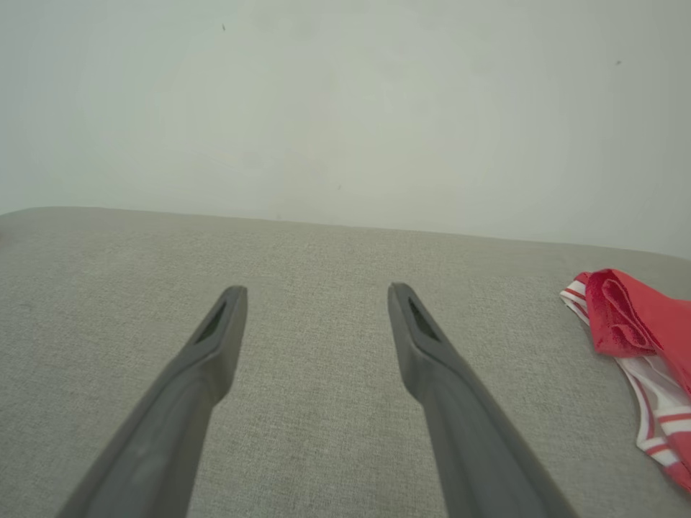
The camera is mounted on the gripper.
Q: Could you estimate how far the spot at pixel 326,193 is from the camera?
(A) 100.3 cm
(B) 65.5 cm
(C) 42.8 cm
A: (B) 65.5 cm
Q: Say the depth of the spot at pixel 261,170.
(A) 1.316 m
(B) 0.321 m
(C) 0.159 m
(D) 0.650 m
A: (D) 0.650 m
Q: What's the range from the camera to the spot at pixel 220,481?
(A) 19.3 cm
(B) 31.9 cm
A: (A) 19.3 cm
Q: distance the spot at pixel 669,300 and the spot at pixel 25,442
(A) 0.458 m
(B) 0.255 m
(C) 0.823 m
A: (A) 0.458 m
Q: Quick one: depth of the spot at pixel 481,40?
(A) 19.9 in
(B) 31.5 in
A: (A) 19.9 in
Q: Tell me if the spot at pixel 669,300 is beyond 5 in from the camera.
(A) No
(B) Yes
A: (B) Yes
